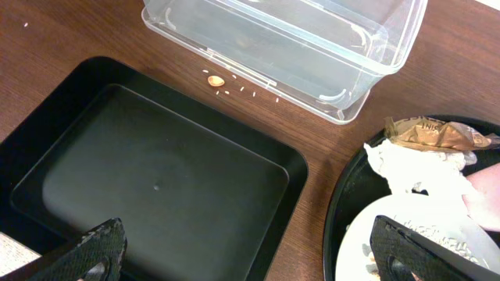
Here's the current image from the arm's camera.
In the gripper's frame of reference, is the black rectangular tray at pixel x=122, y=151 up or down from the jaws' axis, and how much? 6.2 cm down
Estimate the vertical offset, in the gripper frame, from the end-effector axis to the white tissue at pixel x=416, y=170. 7.7 cm down
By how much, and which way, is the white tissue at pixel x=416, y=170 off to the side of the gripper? 18.0 cm right
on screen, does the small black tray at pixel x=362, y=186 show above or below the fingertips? above
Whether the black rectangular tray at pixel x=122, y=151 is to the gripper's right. no
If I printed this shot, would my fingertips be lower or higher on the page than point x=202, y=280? higher
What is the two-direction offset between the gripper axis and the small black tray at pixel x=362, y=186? 12.8 cm right, then 10.3 cm down
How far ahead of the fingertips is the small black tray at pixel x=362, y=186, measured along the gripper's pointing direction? 16.7 cm
